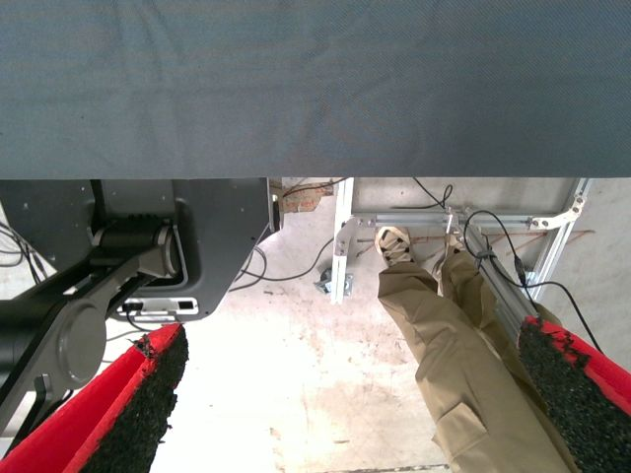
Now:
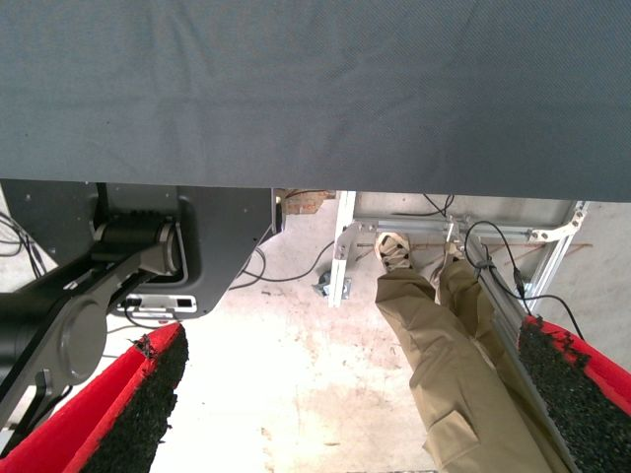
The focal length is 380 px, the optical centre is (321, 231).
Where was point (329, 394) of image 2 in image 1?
[337, 392]
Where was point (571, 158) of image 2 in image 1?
[554, 133]
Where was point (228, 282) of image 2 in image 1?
[228, 282]
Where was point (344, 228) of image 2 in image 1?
[343, 223]
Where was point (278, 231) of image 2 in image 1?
[276, 229]
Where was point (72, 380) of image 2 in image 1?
[72, 385]
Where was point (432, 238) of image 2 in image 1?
[432, 231]
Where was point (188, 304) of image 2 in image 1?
[190, 306]
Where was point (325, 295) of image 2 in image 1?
[328, 292]
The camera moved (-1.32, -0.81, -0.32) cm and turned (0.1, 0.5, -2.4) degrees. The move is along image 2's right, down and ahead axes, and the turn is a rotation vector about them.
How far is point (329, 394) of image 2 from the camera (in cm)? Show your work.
Match in image 1: (337, 392)
Lens distortion: small
Without the rotation = (337, 392) rotated by (-0.1, -0.5, 2.4) degrees = (327, 393)
Disparity in x = 327 - 329 = -2 px, too small to triangulate
Depth by eye ≈ 183.8 cm
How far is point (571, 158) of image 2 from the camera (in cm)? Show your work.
Match in image 1: (554, 133)
Lens distortion: small
Without the rotation = (554, 133) rotated by (-0.1, -0.5, 2.4) degrees = (553, 144)
Disparity in x = 553 - 571 = -18 px
Pixels from centre = 553 - 321 = 232 px
Depth = (focal length * move right - pixels from centre * move ahead) / disparity = (380 * (-1.32) - 232 * (-0.32)) / (-18) = (-501.6 - (-74.24)) / (-18) = -427.36 / (-18) = 23.7 cm
